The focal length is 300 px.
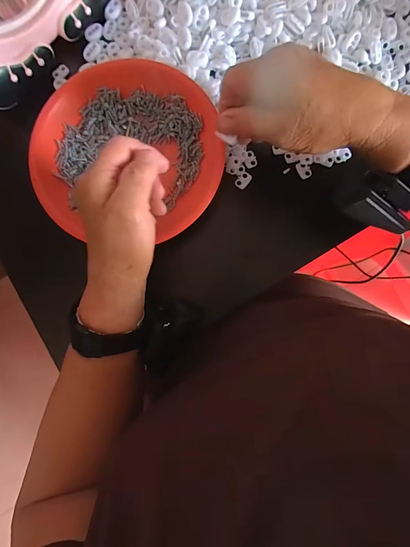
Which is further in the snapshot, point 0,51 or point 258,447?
point 0,51

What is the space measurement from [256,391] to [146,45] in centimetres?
37.1

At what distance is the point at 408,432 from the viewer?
0.228 metres

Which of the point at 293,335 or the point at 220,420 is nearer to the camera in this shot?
the point at 220,420

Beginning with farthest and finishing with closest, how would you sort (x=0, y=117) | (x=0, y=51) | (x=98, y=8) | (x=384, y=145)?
(x=0, y=117) → (x=98, y=8) → (x=0, y=51) → (x=384, y=145)

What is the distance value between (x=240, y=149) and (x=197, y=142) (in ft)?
0.152

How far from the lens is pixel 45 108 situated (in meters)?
0.312

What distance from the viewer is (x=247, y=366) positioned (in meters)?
0.283

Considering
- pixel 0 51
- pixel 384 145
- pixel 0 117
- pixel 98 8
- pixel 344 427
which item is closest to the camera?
pixel 384 145

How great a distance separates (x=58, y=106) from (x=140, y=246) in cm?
21.8

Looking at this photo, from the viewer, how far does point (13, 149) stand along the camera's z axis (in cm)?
37.7

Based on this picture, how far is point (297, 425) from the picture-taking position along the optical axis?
265 mm

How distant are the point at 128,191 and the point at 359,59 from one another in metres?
0.297

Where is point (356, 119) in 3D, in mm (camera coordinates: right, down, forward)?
(105, -107, 207)

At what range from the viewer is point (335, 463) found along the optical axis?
0.245 m

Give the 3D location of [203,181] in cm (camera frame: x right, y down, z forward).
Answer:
(-0.2, -9.5, 30.7)

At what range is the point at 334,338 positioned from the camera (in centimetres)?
27.5

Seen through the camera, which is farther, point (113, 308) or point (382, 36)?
point (382, 36)

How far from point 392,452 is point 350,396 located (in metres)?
0.046

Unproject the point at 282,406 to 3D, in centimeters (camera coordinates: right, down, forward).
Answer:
(7.1, 12.1, 27.2)

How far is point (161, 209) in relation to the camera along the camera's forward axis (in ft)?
0.880

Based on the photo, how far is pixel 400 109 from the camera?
8.17 inches

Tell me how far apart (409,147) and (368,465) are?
0.243 meters
